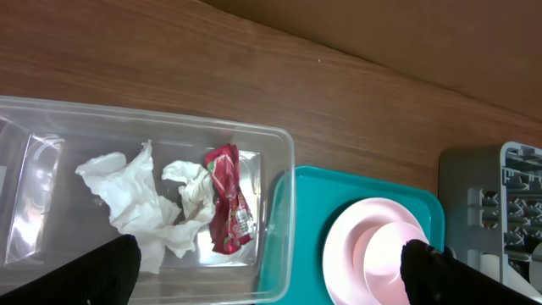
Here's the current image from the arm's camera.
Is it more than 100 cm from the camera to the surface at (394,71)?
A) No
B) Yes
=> A
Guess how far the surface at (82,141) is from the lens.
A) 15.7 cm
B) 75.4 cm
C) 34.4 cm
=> C
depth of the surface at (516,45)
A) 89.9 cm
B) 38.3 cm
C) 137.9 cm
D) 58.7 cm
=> B
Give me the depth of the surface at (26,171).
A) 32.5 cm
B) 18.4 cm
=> A
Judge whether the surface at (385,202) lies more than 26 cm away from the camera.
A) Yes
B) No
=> A
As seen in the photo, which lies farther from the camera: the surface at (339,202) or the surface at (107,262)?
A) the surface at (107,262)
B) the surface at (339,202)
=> B
